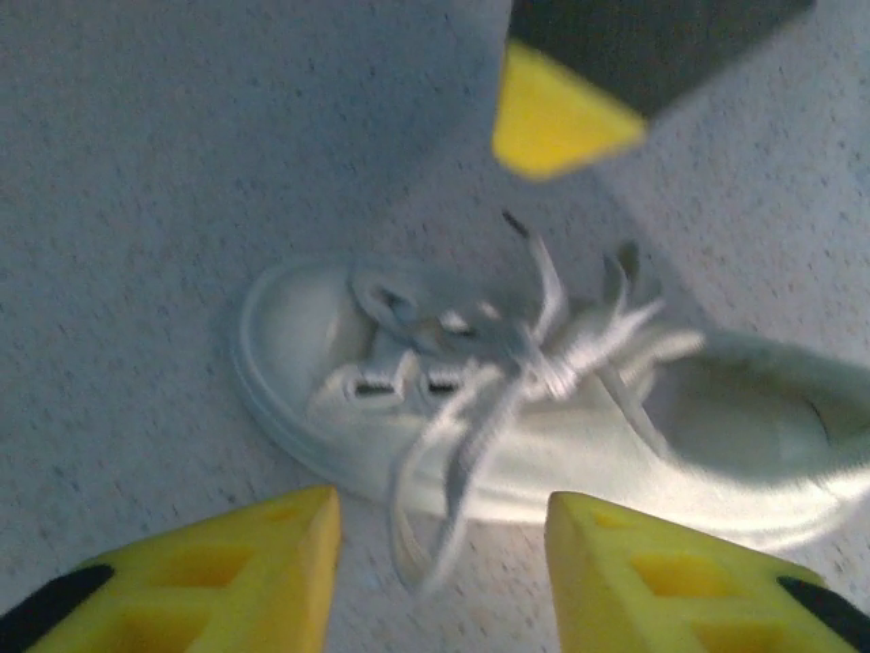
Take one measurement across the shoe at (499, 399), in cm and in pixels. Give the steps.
True size ≈ 20.0 cm
Edges: (263, 429), (827, 358)
Size in the image = √((827 − 263)² + (429 − 358)²) = 568 px
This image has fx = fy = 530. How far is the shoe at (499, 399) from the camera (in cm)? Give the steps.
Distance = focal length × true size / size in the image = 530 × 20.0 / 568 = 18.7 cm
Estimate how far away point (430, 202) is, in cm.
28.7
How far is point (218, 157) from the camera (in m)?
0.307
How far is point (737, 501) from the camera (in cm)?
16.0
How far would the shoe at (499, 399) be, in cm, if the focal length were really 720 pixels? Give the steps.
Distance = focal length × true size / size in the image = 720 × 20.0 / 568 = 25.4 cm
